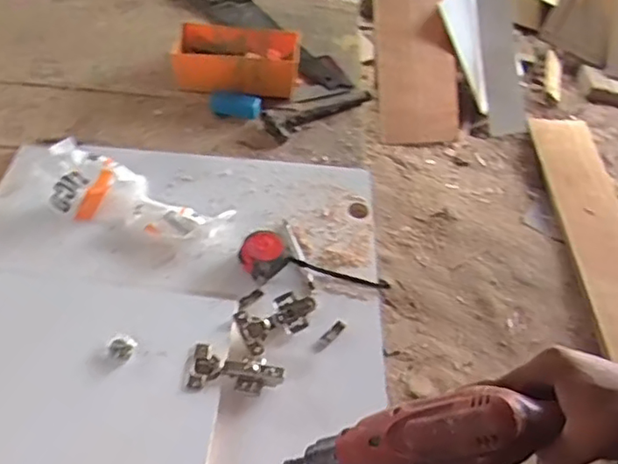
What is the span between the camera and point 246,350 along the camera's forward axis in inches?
29.86

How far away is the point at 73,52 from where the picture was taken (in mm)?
1287

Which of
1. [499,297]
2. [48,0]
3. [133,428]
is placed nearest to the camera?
[133,428]

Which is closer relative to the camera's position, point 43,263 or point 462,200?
point 43,263

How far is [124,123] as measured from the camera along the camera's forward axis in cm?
109.8

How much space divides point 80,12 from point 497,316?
152.3cm

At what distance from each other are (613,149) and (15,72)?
7.964ft

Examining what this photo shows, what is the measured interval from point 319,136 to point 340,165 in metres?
0.093

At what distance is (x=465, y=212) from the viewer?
2275 millimetres

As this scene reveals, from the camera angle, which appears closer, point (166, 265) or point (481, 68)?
point (166, 265)

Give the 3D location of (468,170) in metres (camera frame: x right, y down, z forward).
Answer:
(0.664, -0.257, 2.439)

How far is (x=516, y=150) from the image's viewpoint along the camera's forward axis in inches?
100.63

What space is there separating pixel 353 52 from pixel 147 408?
93.4cm

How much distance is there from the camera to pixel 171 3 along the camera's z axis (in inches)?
57.13

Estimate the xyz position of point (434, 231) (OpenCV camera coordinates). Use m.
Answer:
(0.469, -0.002, 2.199)

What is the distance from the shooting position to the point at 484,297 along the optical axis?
6.607 ft

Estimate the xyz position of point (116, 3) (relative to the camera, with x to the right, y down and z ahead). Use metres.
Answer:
(-0.457, -0.544, 1.397)

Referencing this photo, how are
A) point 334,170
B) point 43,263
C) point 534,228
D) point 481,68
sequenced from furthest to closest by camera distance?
point 481,68 → point 534,228 → point 334,170 → point 43,263

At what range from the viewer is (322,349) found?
77.7 cm

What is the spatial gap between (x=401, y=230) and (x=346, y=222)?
1254mm

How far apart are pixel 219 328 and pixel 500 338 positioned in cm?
139.8

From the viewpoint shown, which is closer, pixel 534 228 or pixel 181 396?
pixel 181 396

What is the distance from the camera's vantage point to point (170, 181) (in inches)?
38.10
